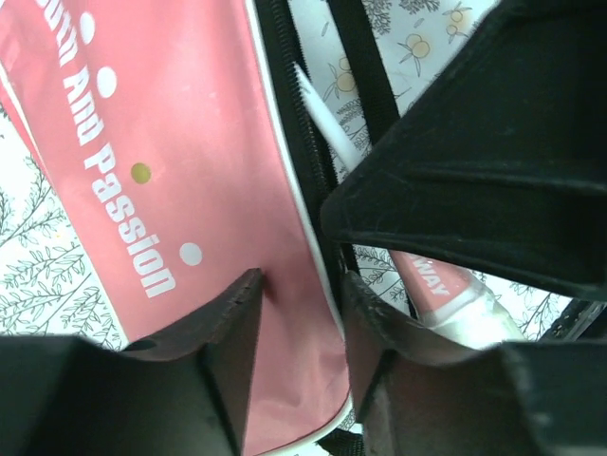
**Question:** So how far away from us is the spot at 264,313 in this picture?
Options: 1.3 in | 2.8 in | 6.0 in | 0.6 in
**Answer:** 6.0 in

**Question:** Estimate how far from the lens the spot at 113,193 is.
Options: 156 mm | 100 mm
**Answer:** 156 mm

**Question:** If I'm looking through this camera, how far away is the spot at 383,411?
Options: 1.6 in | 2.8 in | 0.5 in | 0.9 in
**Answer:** 2.8 in

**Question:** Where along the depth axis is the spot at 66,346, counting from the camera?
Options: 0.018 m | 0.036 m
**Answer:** 0.036 m

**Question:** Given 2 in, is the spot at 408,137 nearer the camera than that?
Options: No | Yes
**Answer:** No

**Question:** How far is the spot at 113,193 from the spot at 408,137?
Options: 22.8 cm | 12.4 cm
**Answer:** 12.4 cm

